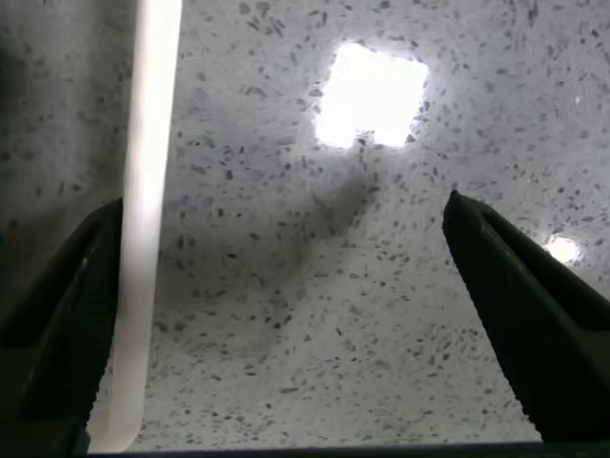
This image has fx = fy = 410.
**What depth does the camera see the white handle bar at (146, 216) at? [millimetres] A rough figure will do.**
98 millimeters

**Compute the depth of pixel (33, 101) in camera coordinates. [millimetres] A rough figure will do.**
115 millimeters

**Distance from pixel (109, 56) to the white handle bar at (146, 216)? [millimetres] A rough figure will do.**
56 millimeters

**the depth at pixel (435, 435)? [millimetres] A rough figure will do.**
205 millimeters

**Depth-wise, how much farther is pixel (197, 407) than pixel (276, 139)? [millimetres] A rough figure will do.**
26 millimeters

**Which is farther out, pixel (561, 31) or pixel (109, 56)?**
pixel (561, 31)

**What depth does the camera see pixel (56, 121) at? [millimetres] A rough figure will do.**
118 millimeters

